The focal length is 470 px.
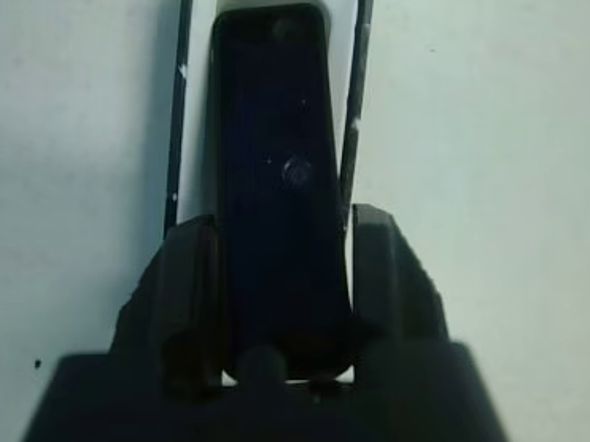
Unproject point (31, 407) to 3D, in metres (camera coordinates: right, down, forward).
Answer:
(-0.078, 0.055, 0.134)

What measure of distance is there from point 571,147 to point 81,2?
16.9 centimetres

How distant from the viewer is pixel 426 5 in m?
0.158

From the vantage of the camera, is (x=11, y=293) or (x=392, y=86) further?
(x=392, y=86)

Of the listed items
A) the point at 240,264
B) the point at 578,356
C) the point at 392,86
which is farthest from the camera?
the point at 578,356

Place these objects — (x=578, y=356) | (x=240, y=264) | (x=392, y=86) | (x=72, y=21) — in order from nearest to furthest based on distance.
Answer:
(x=240, y=264) < (x=72, y=21) < (x=392, y=86) < (x=578, y=356)

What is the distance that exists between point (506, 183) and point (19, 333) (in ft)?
0.541

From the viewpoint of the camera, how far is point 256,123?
108mm

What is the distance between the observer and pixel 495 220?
0.171m

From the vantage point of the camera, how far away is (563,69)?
17.3 cm

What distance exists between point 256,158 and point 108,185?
54mm

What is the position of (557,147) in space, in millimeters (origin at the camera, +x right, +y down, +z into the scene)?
(94, -26, 175)

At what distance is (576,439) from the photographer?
0.617 feet

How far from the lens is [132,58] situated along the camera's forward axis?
5.29 inches

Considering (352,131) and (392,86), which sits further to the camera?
(392,86)

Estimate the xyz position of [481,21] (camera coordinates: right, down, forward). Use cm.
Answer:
(6.2, -6.7, 16.3)

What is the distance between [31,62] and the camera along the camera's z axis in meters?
0.128

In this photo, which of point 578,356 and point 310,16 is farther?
point 578,356

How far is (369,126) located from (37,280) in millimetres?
112

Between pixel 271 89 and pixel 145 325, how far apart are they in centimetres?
6.1

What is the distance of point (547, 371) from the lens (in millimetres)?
182

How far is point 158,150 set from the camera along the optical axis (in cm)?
13.8

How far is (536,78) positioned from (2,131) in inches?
6.76
